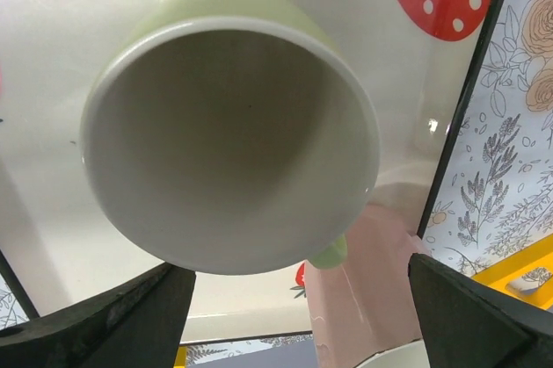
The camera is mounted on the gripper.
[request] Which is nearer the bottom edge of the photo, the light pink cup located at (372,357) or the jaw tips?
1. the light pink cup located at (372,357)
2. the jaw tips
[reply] 1
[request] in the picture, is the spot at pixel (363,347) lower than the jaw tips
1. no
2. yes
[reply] 2
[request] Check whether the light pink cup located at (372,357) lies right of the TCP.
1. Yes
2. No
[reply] 1
